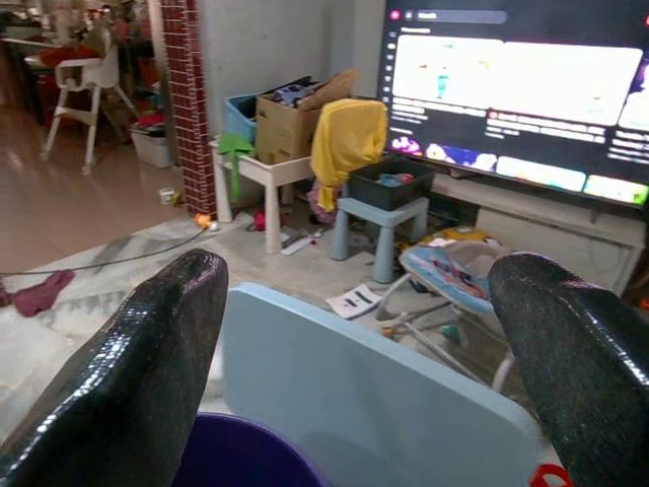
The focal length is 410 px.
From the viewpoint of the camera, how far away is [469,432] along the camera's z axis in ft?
1.231

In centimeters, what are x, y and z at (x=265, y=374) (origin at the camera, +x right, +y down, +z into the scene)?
(-6.9, 17.5, 51.4)

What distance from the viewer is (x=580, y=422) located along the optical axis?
0.069m

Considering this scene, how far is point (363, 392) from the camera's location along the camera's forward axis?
43.2 cm

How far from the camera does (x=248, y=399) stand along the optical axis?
544 mm

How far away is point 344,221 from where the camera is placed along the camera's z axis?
1752 millimetres

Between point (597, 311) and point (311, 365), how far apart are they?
42.3 centimetres

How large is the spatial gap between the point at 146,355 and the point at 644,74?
73.16 inches

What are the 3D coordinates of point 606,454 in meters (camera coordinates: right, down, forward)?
(0.045, 0.034, 0.064)

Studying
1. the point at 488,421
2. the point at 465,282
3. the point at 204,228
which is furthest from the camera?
the point at 204,228

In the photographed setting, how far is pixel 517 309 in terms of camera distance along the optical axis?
0.089 metres

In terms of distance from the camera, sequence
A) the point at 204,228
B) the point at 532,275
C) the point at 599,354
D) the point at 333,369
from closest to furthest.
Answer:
the point at 599,354 < the point at 532,275 < the point at 333,369 < the point at 204,228

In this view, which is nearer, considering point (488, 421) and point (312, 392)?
point (488, 421)

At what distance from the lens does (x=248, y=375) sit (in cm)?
53.2

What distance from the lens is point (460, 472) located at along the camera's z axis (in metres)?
0.387

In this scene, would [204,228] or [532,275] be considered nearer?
[532,275]

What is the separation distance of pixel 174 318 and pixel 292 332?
1.356ft

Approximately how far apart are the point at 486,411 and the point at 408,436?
0.091 m

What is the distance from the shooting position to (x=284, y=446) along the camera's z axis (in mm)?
367

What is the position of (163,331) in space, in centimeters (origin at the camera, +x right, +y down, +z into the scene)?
(-2.5, 1.5, 6.6)

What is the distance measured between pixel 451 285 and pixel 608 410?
3.386 ft

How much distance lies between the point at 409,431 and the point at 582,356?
0.389 m

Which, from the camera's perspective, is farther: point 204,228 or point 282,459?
point 204,228
